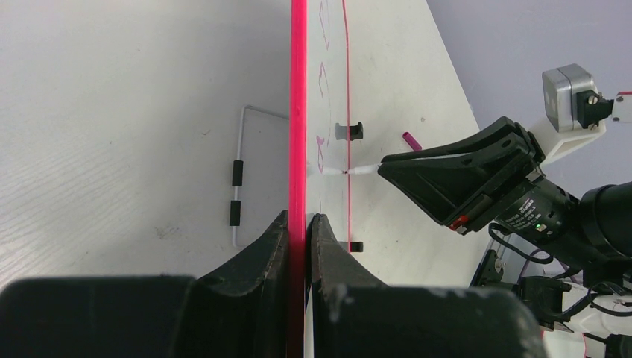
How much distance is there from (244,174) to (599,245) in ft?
1.060

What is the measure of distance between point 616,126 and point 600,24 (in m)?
0.193

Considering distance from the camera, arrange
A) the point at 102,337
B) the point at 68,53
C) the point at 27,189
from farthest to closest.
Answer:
1. the point at 68,53
2. the point at 27,189
3. the point at 102,337

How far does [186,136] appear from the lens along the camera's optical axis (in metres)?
0.311

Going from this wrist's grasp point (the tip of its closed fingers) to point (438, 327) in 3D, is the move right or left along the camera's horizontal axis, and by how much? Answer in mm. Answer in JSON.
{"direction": "right", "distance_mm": 17}

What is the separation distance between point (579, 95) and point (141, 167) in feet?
1.154

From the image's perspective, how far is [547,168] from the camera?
716 millimetres

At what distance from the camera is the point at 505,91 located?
2.203 ft

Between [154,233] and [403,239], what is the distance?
358 millimetres

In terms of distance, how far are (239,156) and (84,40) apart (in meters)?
0.164

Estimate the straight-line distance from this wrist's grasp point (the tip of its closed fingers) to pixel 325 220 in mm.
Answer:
22

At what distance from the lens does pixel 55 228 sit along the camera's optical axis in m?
0.243

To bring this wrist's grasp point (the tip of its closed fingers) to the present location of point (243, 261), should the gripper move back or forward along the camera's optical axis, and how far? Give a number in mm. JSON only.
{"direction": "back", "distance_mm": 61}

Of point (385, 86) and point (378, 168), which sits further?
point (385, 86)

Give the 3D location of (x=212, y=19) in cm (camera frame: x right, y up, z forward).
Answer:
(-10.7, 17.3, 33.8)

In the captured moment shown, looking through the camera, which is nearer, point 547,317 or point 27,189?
point 27,189

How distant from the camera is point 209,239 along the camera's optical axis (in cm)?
31.5

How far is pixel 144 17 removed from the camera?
0.975 feet

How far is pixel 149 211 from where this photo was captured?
0.285 meters

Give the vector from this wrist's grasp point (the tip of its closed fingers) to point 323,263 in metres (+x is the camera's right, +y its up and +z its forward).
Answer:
(0.008, -0.005, -0.063)

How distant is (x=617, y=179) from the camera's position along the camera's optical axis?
0.646m

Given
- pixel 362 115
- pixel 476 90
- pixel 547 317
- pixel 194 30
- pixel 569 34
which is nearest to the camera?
pixel 194 30

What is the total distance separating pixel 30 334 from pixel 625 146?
84.8cm

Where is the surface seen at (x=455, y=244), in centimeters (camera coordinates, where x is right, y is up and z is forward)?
(26.4, -11.4, 59.9)

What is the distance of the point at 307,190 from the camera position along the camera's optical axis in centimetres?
12.2

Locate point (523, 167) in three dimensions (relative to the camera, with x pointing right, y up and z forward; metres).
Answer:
(0.167, 0.012, 0.254)
